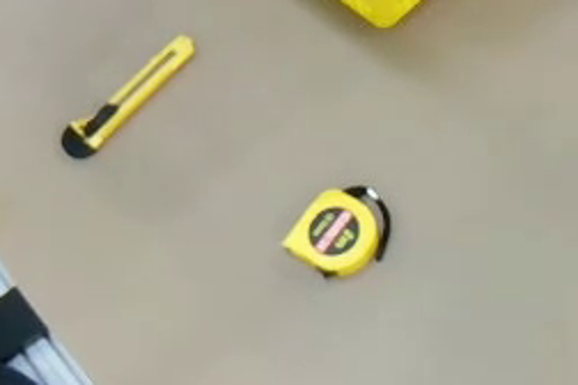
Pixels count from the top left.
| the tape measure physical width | 2.6 in |
